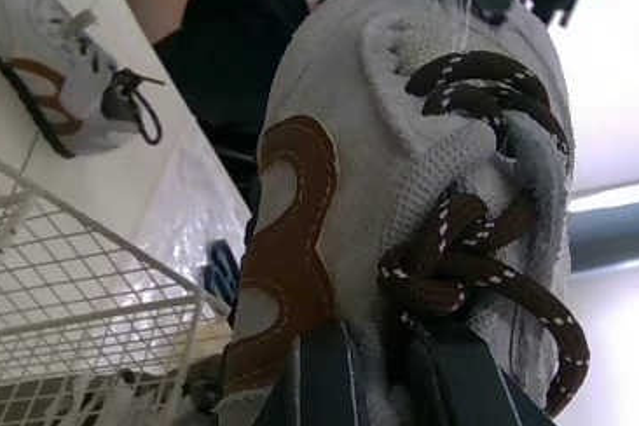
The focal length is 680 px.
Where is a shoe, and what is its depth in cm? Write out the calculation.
Pixel: (86, 102)
Edge pixels: (10, 84), (85, 10)
Span in the image = √((85 - 10)² + (84 - 10)²) = 105 px
True span ≈ 7.4 cm
Depth = focal length · true span / span in the image = 680 · 7.4 / 105 = 47.9 cm
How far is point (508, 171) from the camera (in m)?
0.106
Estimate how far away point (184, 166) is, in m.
0.705
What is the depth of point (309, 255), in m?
0.104
